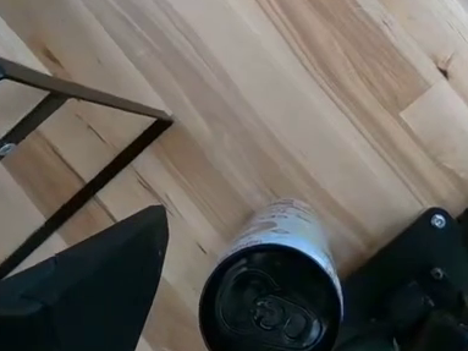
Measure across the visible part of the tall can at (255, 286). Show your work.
Actual size ≈ 5.1 cm
Edge pixels: (204, 286), (340, 286)
Size in the image = 340 - 204 = 136 px
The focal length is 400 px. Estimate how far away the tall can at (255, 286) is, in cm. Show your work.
Distance from the camera = focal length × actual size / size in the image = 400 × 5.1 / 136 = 15.0 cm
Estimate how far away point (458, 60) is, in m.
0.303
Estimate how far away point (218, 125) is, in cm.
30.9
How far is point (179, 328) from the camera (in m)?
0.309
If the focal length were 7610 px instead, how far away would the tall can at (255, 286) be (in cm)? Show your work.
Distance from the camera = focal length × actual size / size in the image = 7610 × 5.1 / 136 = 285.4 cm
